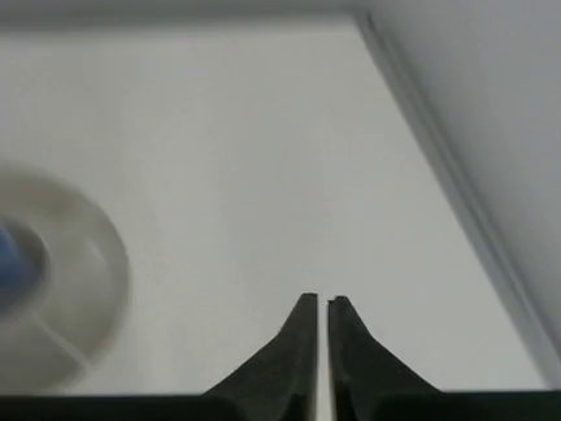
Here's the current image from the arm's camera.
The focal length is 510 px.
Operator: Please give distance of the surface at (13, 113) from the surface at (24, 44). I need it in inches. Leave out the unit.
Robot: 2.7
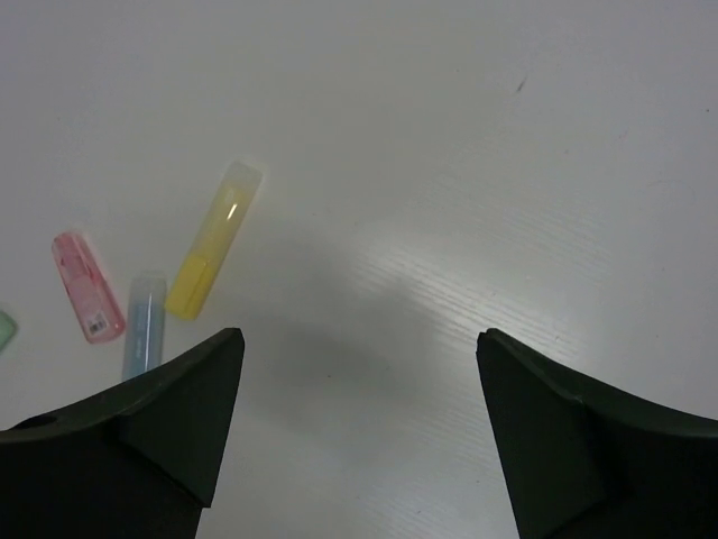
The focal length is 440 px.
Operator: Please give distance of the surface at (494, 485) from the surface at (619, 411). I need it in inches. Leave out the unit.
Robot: 9.9
